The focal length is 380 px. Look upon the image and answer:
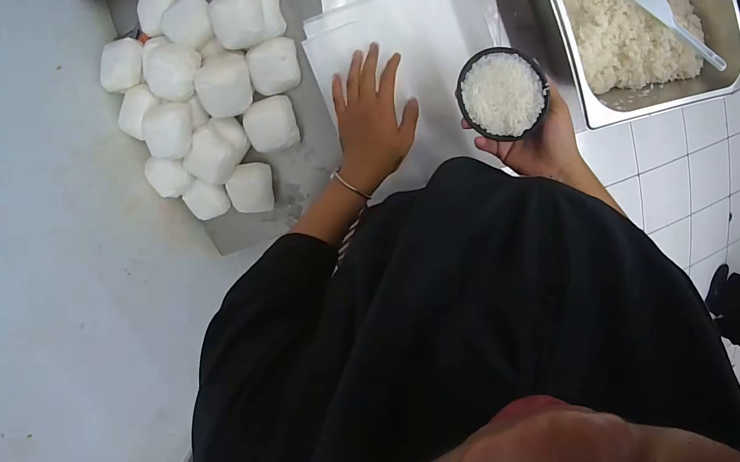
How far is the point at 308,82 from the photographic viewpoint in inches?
21.03

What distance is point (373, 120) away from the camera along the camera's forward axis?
1.463 ft

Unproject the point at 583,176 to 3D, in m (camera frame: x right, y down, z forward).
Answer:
(0.229, -0.057, 0.363)

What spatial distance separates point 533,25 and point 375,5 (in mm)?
229

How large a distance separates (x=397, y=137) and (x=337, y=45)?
17.5cm

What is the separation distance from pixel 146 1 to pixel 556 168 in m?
0.616

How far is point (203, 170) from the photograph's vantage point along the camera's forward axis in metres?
0.531

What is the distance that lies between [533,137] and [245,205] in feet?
1.423

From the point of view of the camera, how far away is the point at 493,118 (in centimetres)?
36.8

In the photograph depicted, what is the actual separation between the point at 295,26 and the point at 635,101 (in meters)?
0.480

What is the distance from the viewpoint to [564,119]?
13.77 inches

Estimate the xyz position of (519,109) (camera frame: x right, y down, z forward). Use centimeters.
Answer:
(15.1, -12.2, 35.3)

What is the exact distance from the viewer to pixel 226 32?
17.02 inches

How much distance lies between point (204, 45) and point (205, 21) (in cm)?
3.6

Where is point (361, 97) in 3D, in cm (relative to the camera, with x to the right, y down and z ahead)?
(-1.0, -16.4, 45.2)

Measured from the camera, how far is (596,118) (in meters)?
0.376

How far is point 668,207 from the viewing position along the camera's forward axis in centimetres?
131.5

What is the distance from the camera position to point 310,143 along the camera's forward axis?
0.574 m
